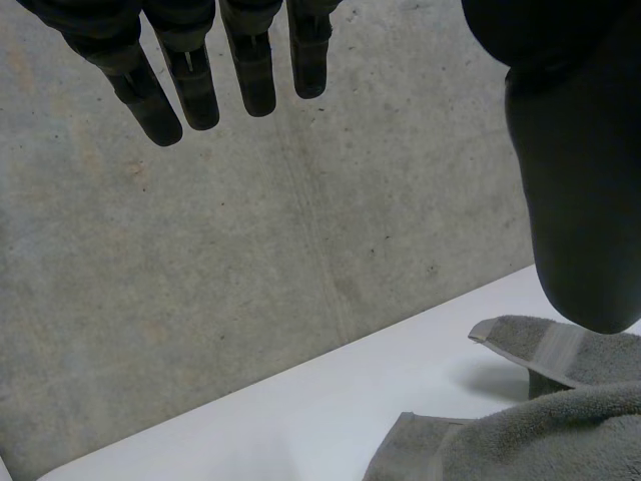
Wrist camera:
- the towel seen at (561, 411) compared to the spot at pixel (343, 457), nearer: the towel seen at (561, 411)
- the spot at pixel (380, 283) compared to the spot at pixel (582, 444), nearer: the spot at pixel (582, 444)
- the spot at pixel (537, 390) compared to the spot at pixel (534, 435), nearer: the spot at pixel (534, 435)
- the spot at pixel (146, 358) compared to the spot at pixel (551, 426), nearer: the spot at pixel (551, 426)
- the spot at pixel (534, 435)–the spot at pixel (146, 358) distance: 559 millimetres
